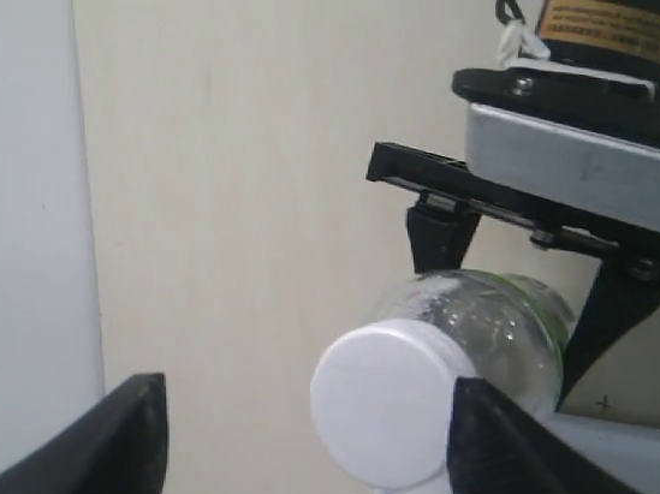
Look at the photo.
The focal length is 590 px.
Where do I need to move, side to side and up and down, to be pointing at the label at (650, 36)? No need to be exact. 5 inches to the right, 3 inches up
hmm, the bottle at (394, 390)... left of my hand or right? right
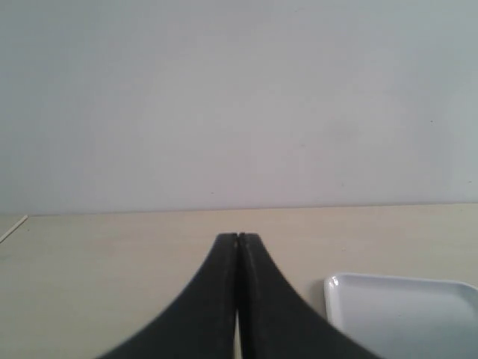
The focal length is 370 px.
Where do I need to move, side to side and up and down, to be pointing at the white tray at (400, 317)? No need to be exact. 7 inches to the right, 10 inches down
